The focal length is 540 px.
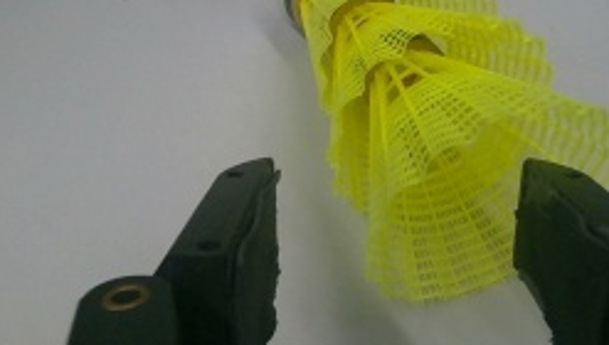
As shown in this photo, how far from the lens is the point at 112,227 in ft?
0.539

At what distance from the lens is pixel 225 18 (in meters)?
0.218

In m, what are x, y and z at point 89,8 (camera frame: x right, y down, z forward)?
(-0.087, -0.067, 0.227)

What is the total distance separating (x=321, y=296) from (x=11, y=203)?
10.1 centimetres

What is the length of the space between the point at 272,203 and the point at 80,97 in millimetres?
131

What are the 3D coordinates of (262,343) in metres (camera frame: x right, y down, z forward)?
(-0.006, 0.027, 0.086)

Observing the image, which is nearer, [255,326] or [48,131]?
[255,326]

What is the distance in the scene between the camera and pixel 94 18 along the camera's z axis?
223 millimetres

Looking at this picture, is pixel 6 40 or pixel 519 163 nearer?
pixel 519 163

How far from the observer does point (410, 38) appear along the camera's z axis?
0.133 meters

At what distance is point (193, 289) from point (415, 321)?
0.274 feet

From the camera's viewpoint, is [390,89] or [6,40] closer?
[390,89]

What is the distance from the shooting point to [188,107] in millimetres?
190

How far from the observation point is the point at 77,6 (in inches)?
9.01

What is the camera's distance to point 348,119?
137mm

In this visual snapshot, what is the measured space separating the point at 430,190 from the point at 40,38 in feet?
0.537

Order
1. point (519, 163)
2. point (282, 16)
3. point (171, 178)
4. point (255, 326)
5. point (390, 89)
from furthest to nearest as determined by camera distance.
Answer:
1. point (282, 16)
2. point (171, 178)
3. point (519, 163)
4. point (390, 89)
5. point (255, 326)

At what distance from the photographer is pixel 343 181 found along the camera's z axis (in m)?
0.141

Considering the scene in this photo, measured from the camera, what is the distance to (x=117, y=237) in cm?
16.2

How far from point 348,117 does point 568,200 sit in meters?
0.066

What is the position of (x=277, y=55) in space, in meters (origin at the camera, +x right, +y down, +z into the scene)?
(-0.010, -0.044, 0.203)

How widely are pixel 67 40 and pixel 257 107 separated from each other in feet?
0.281

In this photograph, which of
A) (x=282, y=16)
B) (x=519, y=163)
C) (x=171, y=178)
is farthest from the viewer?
(x=282, y=16)
